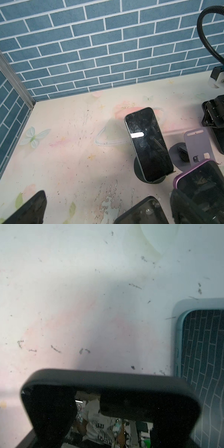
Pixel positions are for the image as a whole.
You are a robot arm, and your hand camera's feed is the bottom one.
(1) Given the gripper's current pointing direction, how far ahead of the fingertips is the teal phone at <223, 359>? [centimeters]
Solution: About 2.4 cm along the axis.
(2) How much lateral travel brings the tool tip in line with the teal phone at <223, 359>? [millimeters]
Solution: Estimate: 100 mm to the right.
